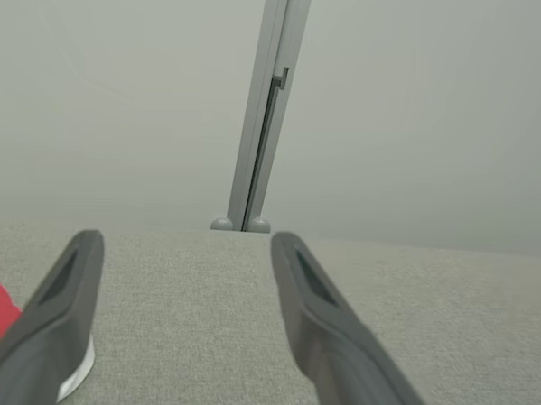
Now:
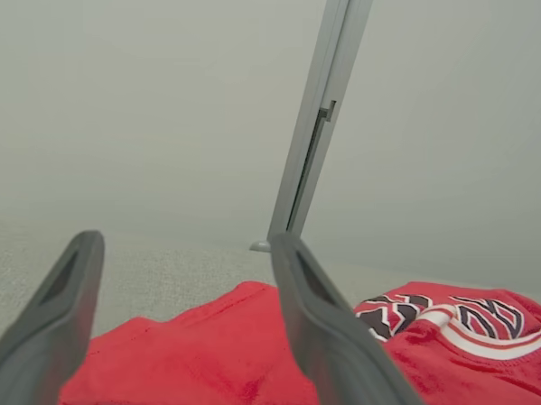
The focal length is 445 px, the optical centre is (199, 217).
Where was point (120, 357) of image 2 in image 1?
hidden
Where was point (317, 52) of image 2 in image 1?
[266, 16]
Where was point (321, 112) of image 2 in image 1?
[274, 80]
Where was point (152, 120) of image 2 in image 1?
[96, 97]
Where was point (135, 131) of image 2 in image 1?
[80, 109]
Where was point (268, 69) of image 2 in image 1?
[216, 36]
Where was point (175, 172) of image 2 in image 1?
[126, 151]
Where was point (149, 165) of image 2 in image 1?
[98, 145]
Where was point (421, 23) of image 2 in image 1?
out of view
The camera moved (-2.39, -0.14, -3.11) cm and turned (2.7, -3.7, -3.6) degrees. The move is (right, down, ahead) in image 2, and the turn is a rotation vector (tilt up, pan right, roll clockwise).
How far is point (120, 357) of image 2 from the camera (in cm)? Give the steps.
Same point in image 1: hidden, so can't triangulate
Depth ≈ 27.5 cm
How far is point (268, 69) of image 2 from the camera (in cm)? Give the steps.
Same point in image 1: (216, 36)
Lens distortion: small
With the camera's turn undone = (216, 36) rotated by (-2.7, 3.7, 3.6) degrees = (255, 61)
Shift in x = 255 − 268 = -13 px
Pixels from centre = 255 − 199 = 56 px
Depth = (focal length × move right − pixels from centre × move ahead) ÷ shift = (445 × (-2.39) − 56 × (-3.11)) ÷ (-13) = (-1063.55 − (-174.16)) ÷ (-13) = -889.39 ÷ (-13) = 68.4 cm
